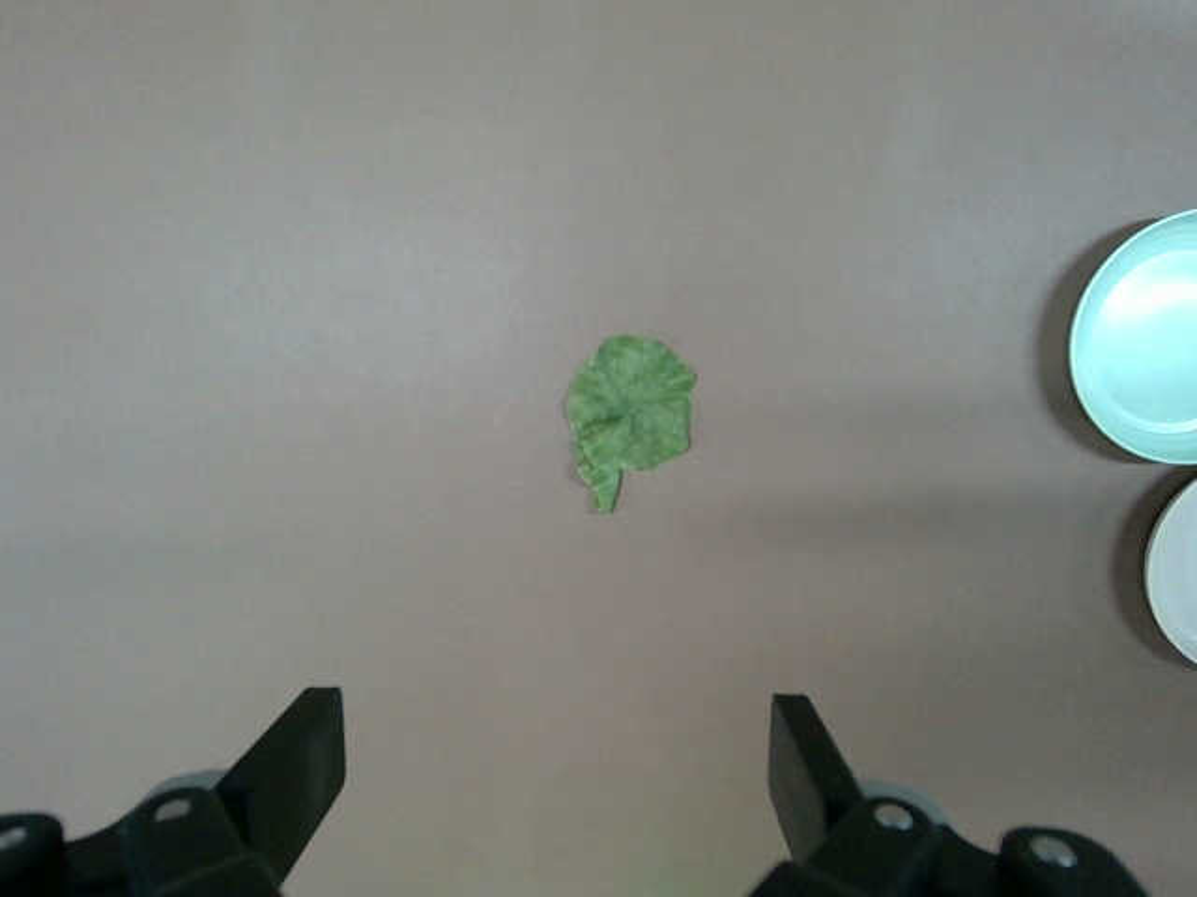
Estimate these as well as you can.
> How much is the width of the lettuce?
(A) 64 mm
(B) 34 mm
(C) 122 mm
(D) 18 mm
C
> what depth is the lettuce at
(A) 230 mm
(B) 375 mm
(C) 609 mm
C
